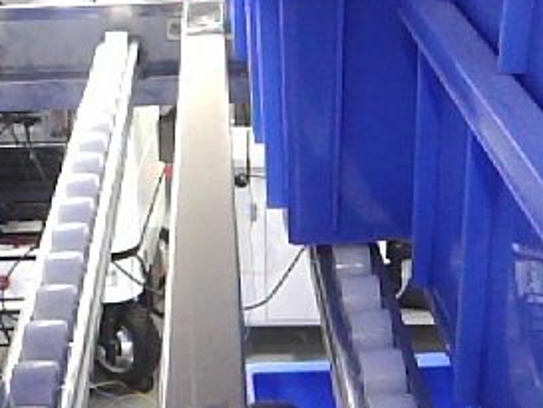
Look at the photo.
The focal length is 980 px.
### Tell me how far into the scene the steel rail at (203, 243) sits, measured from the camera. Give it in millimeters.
Roughly 551 mm.

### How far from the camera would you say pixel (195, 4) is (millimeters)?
Roughly 953 mm.

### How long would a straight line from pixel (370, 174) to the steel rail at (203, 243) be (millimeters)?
Roughly 101 mm.

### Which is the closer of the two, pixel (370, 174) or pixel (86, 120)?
Pixel (370, 174).

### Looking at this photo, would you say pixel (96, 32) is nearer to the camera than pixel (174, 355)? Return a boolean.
False

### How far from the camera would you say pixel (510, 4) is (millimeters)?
Roughly 354 mm.

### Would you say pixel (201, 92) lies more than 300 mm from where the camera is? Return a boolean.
True

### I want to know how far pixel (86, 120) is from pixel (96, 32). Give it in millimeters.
Roughly 184 mm.

